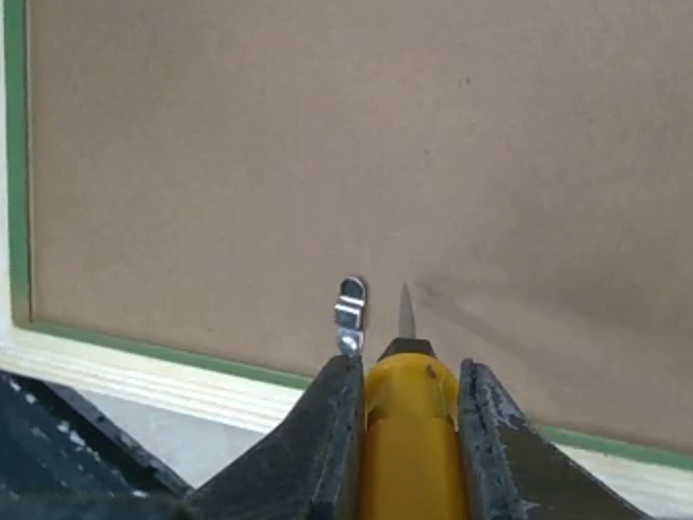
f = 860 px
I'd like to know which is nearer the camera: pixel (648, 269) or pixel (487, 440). pixel (487, 440)
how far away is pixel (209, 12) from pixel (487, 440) roughly 18.1 cm
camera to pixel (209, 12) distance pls Approximately 24.7 cm.
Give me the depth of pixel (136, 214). Around 27.6 cm.
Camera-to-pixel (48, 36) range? Close to 27.9 cm.
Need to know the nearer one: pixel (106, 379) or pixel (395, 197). The closer one is pixel (395, 197).
